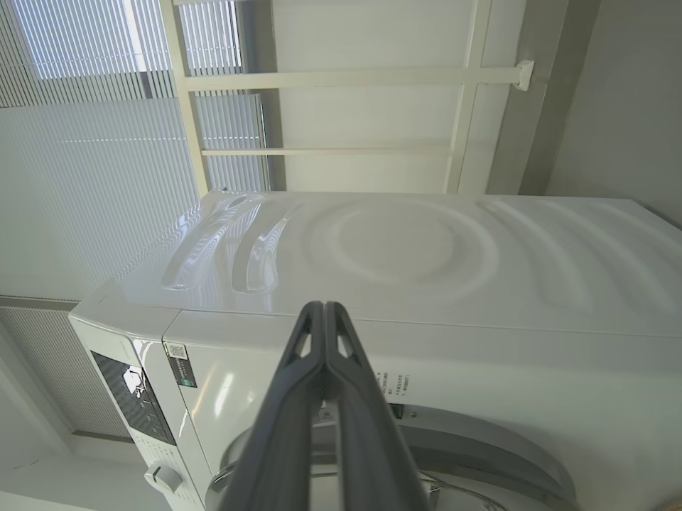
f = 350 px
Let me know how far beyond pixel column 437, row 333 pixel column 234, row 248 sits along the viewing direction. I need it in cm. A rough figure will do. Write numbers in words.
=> fourteen centimetres
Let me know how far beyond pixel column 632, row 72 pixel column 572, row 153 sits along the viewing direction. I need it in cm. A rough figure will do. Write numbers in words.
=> eighteen centimetres
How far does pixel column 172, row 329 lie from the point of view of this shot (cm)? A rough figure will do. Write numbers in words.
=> thirty-four centimetres
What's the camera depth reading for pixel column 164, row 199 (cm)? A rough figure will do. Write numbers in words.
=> one hundred eighteen centimetres
